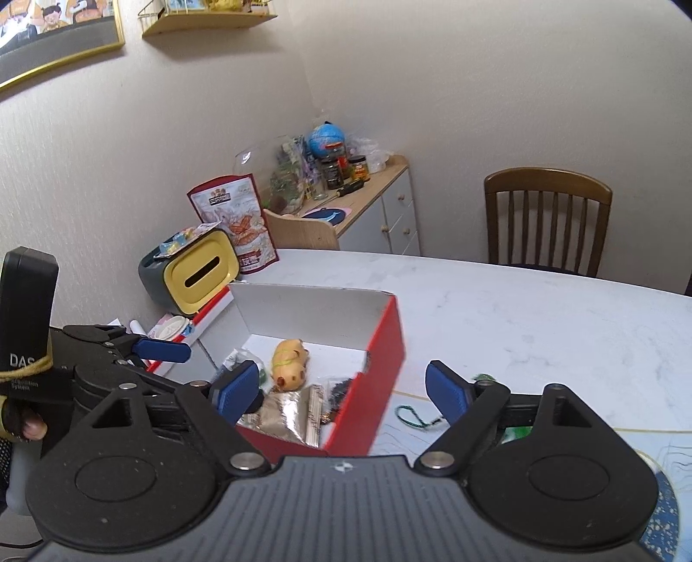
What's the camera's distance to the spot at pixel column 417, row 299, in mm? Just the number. 530
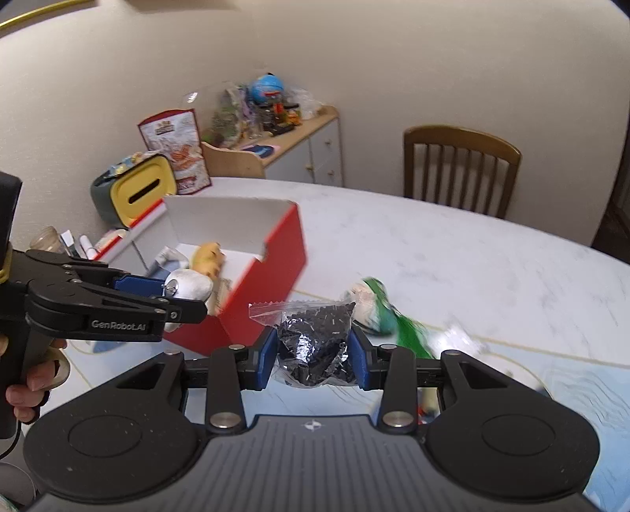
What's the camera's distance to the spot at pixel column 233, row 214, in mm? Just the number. 455
